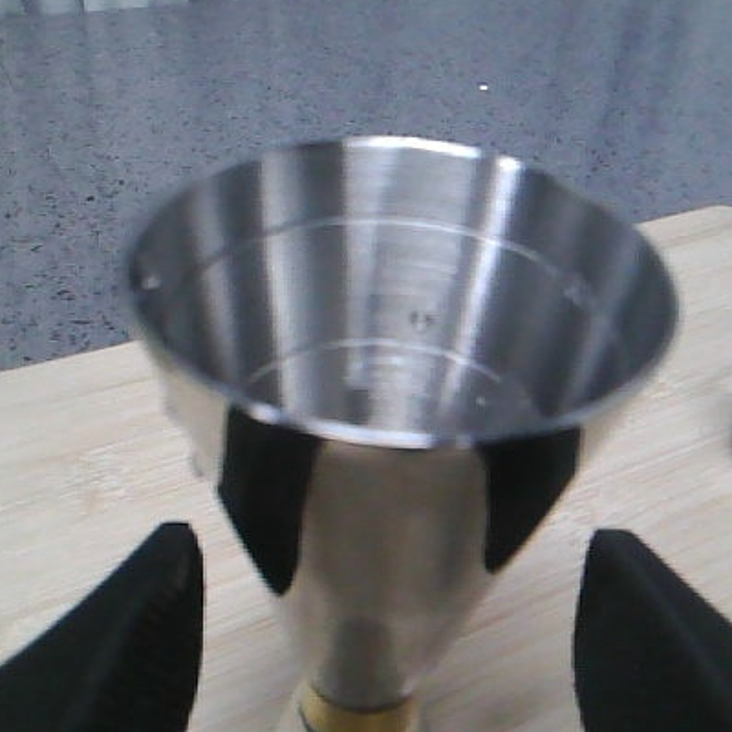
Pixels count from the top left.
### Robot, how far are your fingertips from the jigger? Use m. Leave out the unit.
0.037

